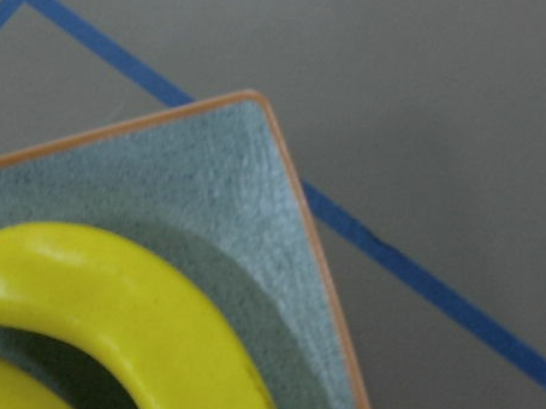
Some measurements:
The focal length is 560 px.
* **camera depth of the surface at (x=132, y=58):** 26.8 centimeters
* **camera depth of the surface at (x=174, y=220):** 20.3 centimeters
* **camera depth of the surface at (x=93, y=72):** 26.8 centimeters
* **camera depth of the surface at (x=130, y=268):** 18.2 centimeters
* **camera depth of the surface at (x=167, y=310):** 17.8 centimeters
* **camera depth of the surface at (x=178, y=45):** 26.8 centimeters
